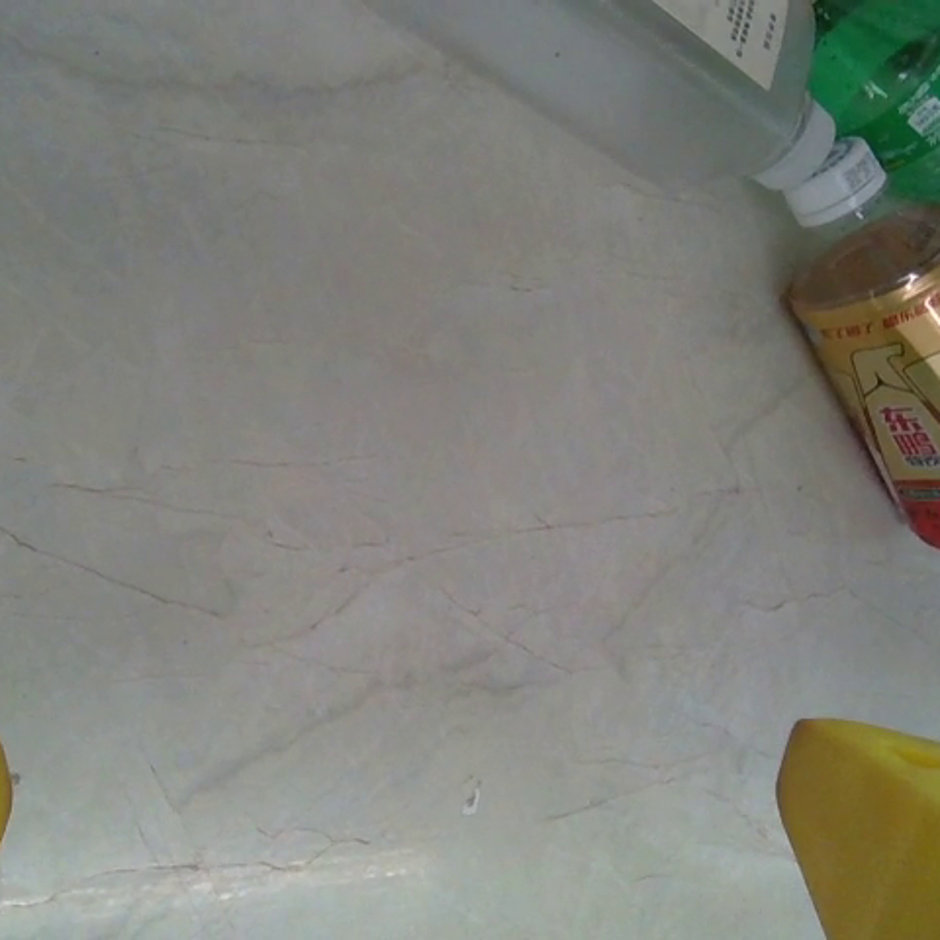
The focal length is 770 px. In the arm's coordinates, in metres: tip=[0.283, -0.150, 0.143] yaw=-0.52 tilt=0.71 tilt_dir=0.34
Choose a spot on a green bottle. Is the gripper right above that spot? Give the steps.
Green bottle: pixel (913, 79)
Going straight down, the gripper lands at: (157, 634)
Error right in the image ≈ 0.248 m
Error up in the image ≈ 0.186 m
Image right, in the arm's axes = (cos(yaw), sin(yaw)) = (cos(-0.52), sin(-0.52)) = (0.868, -0.497)
Image up, in the arm's axes = (-sin(yaw), cos(yaw)) = (0.497, 0.868)
Move = error right × image right + error up × image up = 0.248 × (0.868, -0.497) + 0.186 × (0.497, 0.868) = (0.308, 0.038) m
New position = tip + move = (0.283, -0.150) + (0.308, 0.038) = (0.591, -0.112) m
Distance to move = √(0.308² + 0.038²) = 0.310 m
Lined up (within 0.02 m)? 0.310 ≥ 0.02, so no
